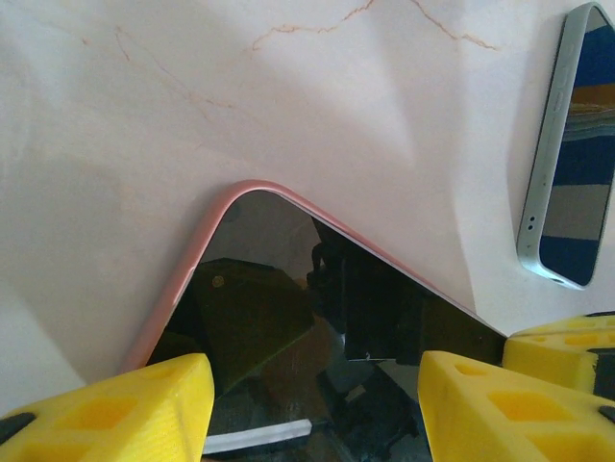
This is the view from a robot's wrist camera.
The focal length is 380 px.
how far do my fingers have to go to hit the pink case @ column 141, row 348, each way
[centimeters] Left by 4.3 cm, up by 0.6 cm, forward by 0.1 cm
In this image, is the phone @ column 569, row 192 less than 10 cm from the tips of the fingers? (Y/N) N
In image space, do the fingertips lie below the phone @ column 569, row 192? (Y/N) Y
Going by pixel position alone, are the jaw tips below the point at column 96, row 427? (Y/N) N
